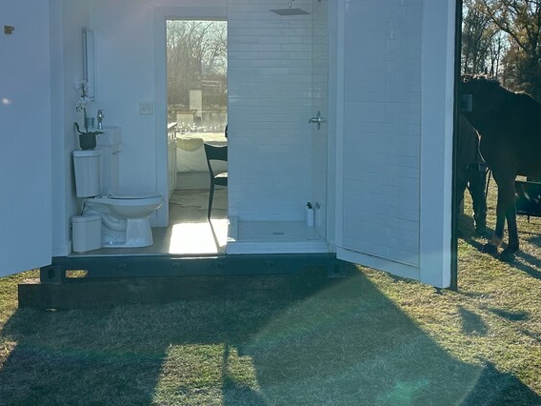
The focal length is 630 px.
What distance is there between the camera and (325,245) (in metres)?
4.71

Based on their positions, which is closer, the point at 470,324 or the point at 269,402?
the point at 269,402

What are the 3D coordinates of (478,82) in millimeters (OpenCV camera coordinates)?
(1987, -1151, 5867)

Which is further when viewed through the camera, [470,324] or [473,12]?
[473,12]

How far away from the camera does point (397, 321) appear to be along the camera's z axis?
4.55 meters

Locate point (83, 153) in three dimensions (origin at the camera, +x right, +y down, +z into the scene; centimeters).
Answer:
(-141, -38, 483)

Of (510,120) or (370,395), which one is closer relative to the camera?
(370,395)

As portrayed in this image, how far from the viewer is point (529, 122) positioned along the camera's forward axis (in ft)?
18.8

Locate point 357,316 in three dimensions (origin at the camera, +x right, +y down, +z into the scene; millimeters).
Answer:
(629, 800, 4621)

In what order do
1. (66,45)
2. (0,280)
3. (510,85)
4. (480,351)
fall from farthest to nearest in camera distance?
(510,85) > (0,280) > (66,45) > (480,351)

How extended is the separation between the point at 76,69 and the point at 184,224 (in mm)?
1737

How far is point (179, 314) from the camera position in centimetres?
461

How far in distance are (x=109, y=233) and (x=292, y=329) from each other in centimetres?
166

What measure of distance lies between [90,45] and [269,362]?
10.8 ft

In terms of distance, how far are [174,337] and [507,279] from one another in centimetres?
292

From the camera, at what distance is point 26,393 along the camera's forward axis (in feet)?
11.4

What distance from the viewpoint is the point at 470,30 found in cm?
2818

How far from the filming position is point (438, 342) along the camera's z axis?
4.15 meters

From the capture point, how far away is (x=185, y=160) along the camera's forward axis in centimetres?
767

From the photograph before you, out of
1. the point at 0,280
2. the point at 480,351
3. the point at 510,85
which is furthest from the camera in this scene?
the point at 510,85

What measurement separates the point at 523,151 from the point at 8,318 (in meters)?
4.53

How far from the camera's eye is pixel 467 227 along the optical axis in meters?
7.37

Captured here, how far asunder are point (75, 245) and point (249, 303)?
53.0 inches
